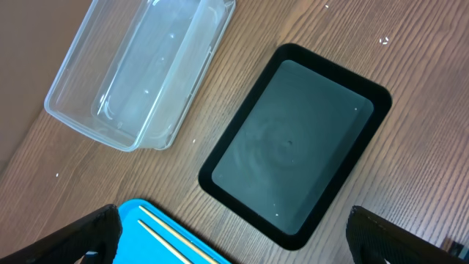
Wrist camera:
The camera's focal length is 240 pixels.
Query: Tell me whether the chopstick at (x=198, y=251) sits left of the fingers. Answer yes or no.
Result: yes
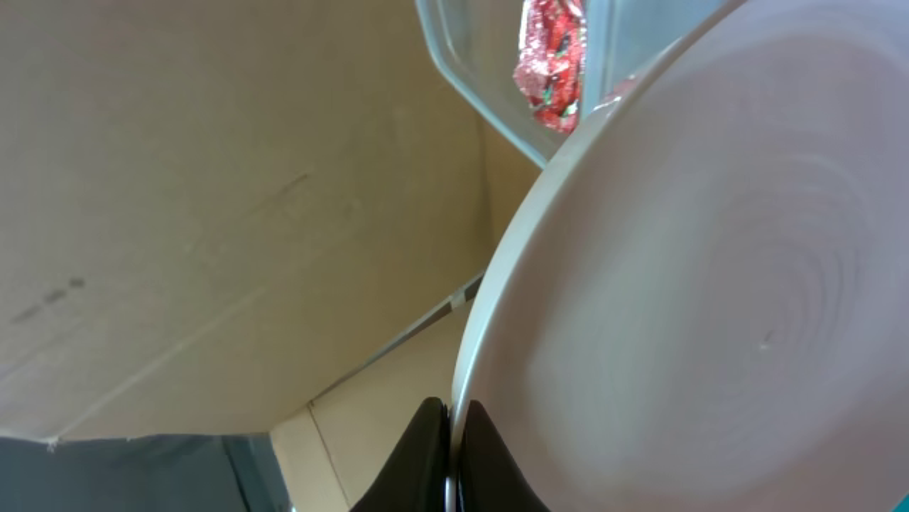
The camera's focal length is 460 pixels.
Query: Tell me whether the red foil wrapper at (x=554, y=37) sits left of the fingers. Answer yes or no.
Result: no
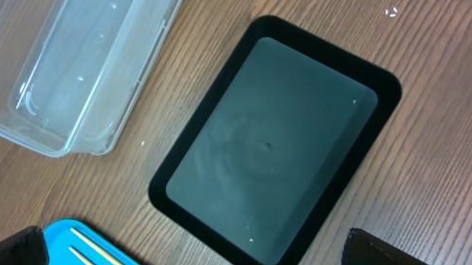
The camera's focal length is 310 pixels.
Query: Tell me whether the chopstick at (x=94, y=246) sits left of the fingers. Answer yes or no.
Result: yes
